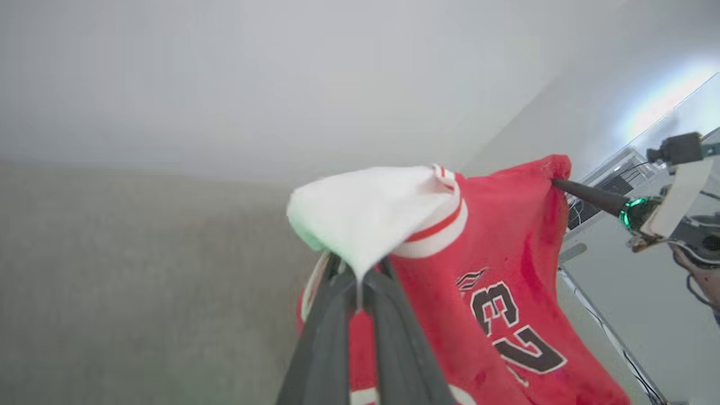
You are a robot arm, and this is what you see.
- the point at [52, 329] distance from viewpoint: 154 mm
- the point at [77, 303] camera range: 170 mm
- more distant: the point at [57, 250] or the point at [96, 383]: The point at [57, 250]
- viewer distance to the point at [103, 241]: 208 mm
- Euclidean distance the point at [77, 303] to the point at [81, 232]: 61 mm
